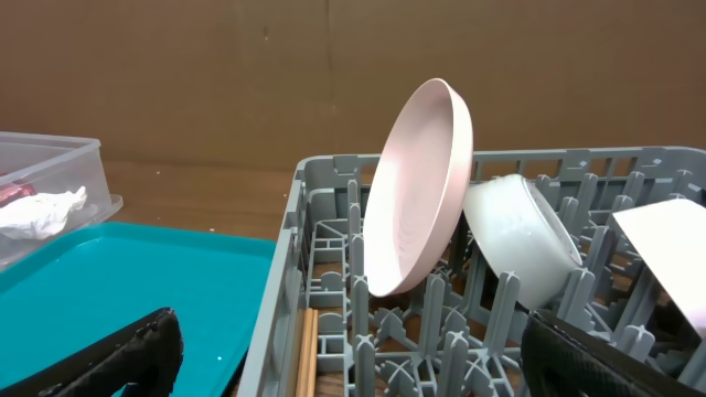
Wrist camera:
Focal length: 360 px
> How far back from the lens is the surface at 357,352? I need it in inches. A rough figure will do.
About 8in.
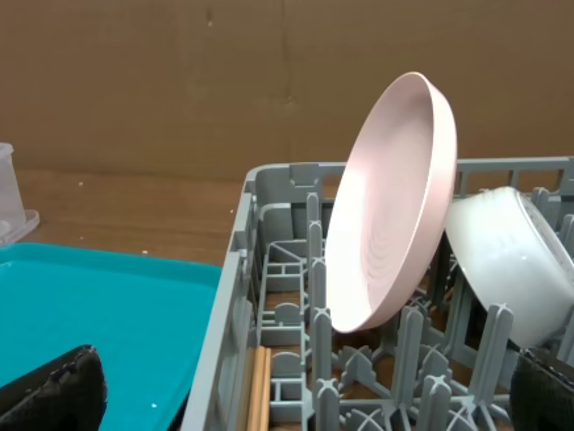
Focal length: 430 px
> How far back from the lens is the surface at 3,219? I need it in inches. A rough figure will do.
About 20in.
